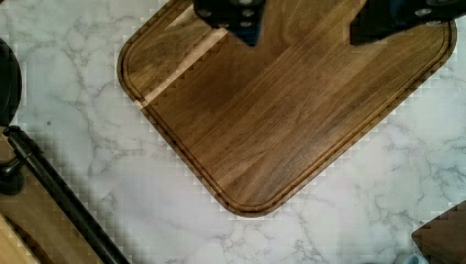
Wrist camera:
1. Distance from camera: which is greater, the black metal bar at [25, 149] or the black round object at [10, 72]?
black round object
